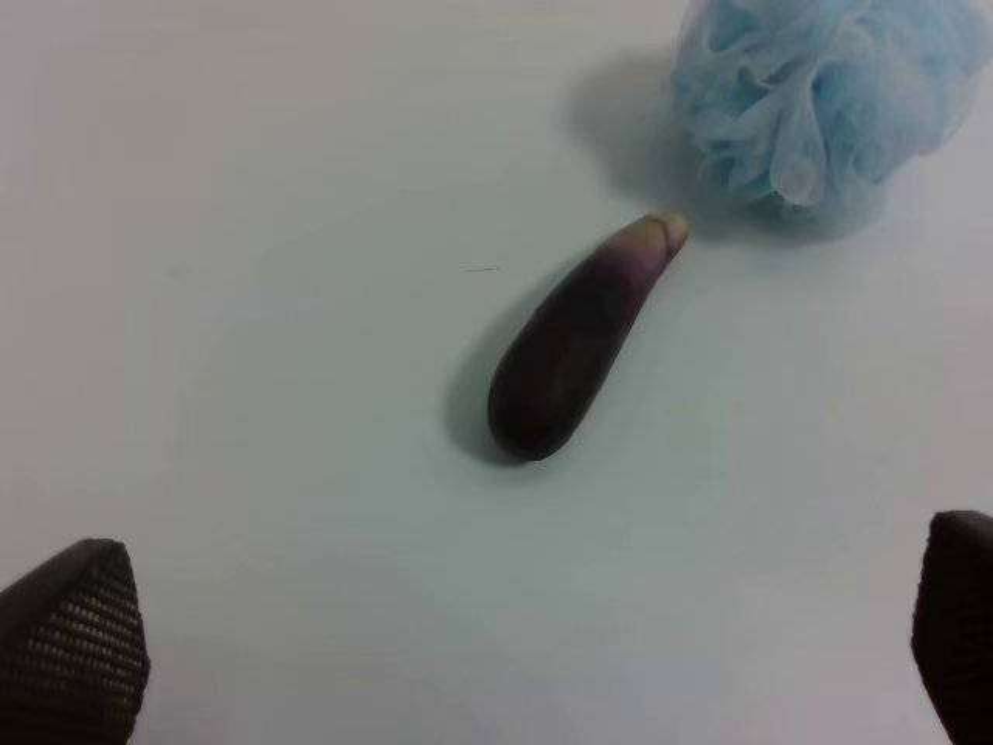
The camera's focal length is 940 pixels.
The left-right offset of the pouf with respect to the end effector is 13.4 cm to the right.
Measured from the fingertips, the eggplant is 27.1 cm away.
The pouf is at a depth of 40.6 cm.
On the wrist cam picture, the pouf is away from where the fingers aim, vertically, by 2.0 cm up.
